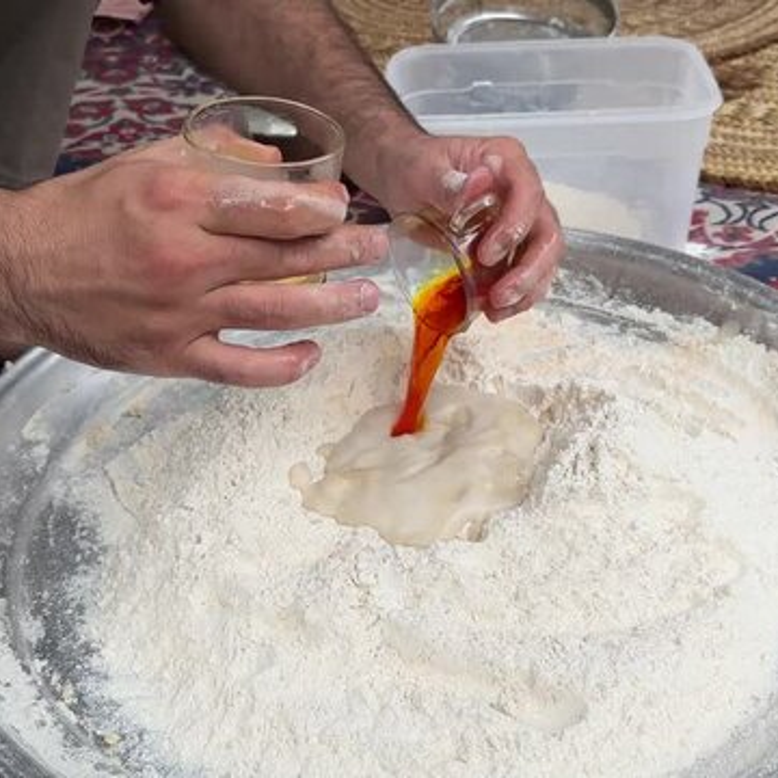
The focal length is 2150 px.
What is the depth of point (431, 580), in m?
1.020
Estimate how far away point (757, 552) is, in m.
1.056
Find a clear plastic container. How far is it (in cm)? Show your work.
Location: (582, 119)
Edge pixels: (392, 59), (699, 163)
Span in pixels = √((699 - 392)² + (163 - 59)²) = 324 px
True span ≈ 20.7 cm
Depth = focal length × true span / span in pixels = 2150 × 20.7 / 324 = 137.4 cm
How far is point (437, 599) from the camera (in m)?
1.014
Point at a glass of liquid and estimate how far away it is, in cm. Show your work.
Location: (266, 141)
Edge pixels: (186, 117), (340, 167)
Span in pixels = √((340 - 186)² + (167 - 117)²) = 162 px
True span ≈ 7.8 cm
Depth = focal length × true span / span in pixels = 2150 × 7.8 / 162 = 103.5 cm
